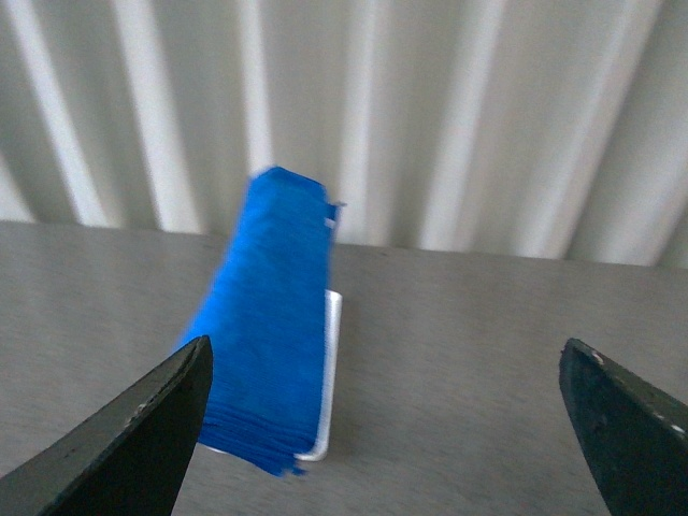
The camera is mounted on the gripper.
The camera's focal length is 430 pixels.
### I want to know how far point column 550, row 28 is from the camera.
Roughly 54.3 cm.

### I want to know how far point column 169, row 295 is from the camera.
Roughly 56.8 cm.

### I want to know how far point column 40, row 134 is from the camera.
Roughly 66.3 cm.

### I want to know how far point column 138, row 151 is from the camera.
Roughly 66.9 cm.

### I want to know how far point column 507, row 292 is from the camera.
Roughly 62.0 cm.

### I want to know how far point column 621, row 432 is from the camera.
Roughly 8.1 cm.

